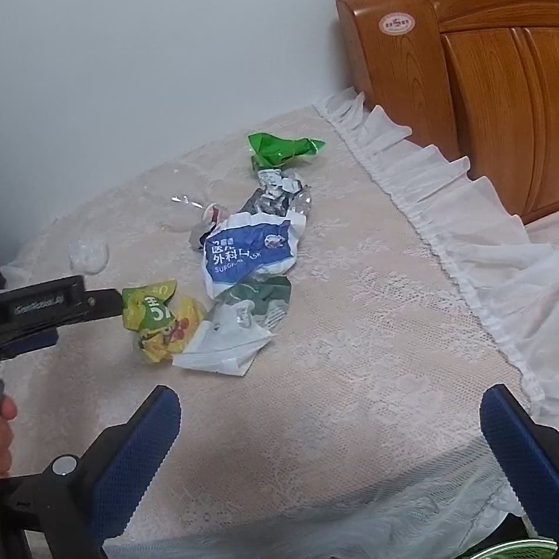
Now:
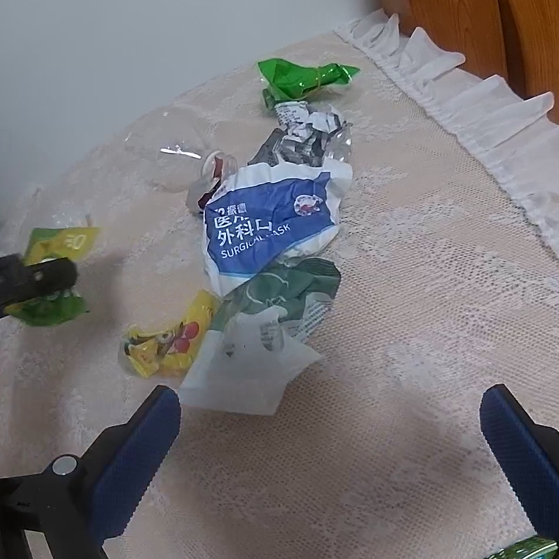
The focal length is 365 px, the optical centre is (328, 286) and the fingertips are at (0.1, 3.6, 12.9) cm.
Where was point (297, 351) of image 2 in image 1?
[260, 331]
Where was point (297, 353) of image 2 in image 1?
[261, 332]
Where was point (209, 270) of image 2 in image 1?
[206, 281]
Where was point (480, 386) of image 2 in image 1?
[384, 360]
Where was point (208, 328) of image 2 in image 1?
[200, 320]
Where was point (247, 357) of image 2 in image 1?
[227, 331]
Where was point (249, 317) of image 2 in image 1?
[230, 306]
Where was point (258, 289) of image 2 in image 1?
[237, 292]
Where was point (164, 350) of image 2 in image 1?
[167, 339]
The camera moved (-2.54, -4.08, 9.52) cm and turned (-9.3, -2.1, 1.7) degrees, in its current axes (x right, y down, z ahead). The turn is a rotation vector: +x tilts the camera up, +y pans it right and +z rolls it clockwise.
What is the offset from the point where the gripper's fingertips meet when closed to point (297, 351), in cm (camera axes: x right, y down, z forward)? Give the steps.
In image 1: (260, 331)
Lens distortion: small
Corrected for the turn = (260, 331) rotated by (9.3, 2.1, -1.7) degrees = (275, 273)
Parallax in y = 273 - 351 = -78 px
Pixels from centre = 273 - 286 = -13 px
Depth = (focal length * move down - pixels from centre * move ahead) / parallax = (365 * (-4.08) - (-13) * 9.52) / (-78) = (-1489.2 - (-123.76)) / (-78) = -1365.44 / (-78) = 17.5 cm
Right of the camera = (x - centre x) * depth / focal length = (297 - 328) * 17.5 / 365 = -1.5 cm
Down from the camera = (y - centre y) * depth / focal length = (351 - 286) * 17.5 / 365 = 3.1 cm
Offset = (right, down, depth) - fingertips = (-1.5, 3.1, 17.5) - (0.1, 3.6, 12.9) = (-1.6, -0.5, 4.6) cm
If I closed now, would that point be between the fingertips? no
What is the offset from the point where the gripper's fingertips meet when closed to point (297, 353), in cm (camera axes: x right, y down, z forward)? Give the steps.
In image 1: (261, 332)
Lens distortion: small
Corrected for the turn = (261, 332) rotated by (9.3, 2.1, -1.7) degrees = (276, 274)
Parallax in y = 274 - 353 = -79 px
Pixels from centre = 274 - 286 = -12 px
Depth = (focal length * move down - pixels from centre * move ahead) / parallax = (365 * (-4.08) - (-12) * 9.52) / (-79) = (-1489.2 - (-114.24)) / (-79) = -1374.96 / (-79) = 17.4 cm
Right of the camera = (x - centre x) * depth / focal length = (297 - 328) * 17.4 / 365 = -1.5 cm
Down from the camera = (y - centre y) * depth / focal length = (353 - 286) * 17.4 / 365 = 3.2 cm
Offset = (right, down, depth) - fingertips = (-1.5, 3.2, 17.4) - (0.1, 3.6, 12.9) = (-1.6, -0.4, 4.5) cm
If I closed now, would that point be between the fingertips? no
